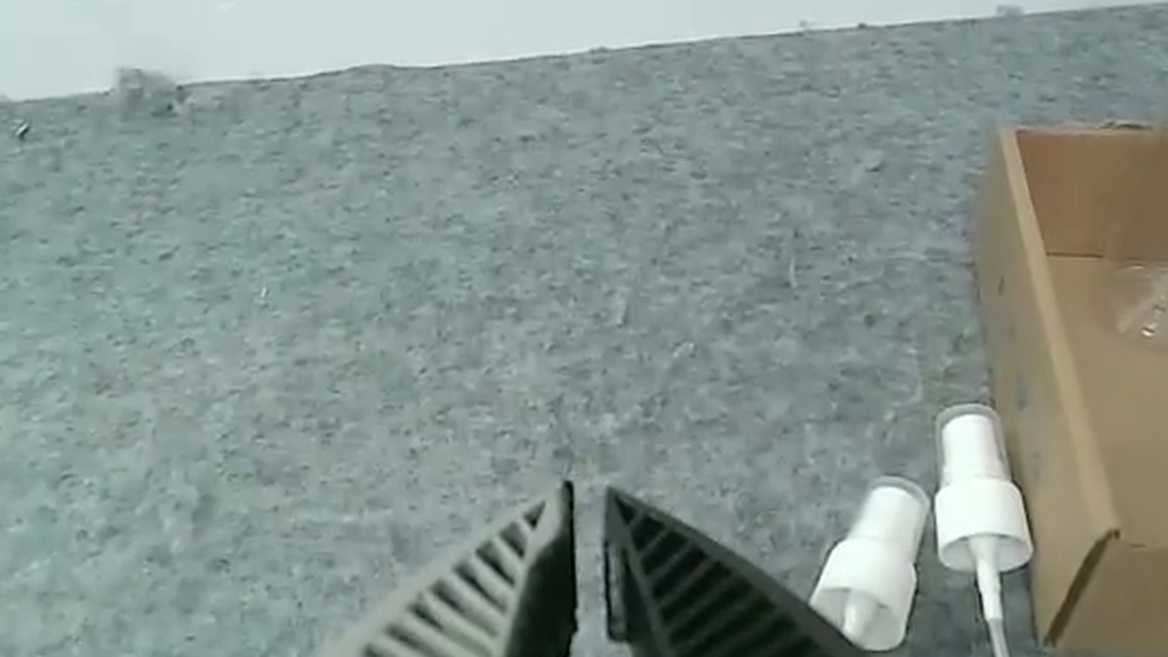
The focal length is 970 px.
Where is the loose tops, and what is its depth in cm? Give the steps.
Pixel: (872, 570)
Edge pixels: (832, 551), (915, 572)
Size in pixels = √((915 − 832)² + (572 − 551)²) = 86 px
True size ≈ 2.1 cm
Distance from the camera = focal length × true size ÷ size in pixels = 970 × 2.1 ÷ 86 = 23.7 cm
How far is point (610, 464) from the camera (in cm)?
28.7
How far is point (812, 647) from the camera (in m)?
0.10
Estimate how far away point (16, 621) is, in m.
0.26
